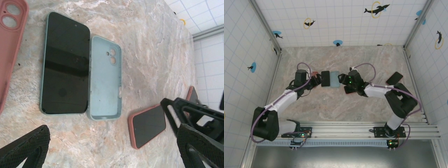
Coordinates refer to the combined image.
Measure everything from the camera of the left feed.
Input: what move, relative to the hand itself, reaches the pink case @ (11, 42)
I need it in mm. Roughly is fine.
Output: 120 mm left; 44 mm up; 95 mm forward
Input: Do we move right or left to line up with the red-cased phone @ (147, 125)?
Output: right
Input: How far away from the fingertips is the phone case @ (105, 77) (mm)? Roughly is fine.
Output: 173 mm
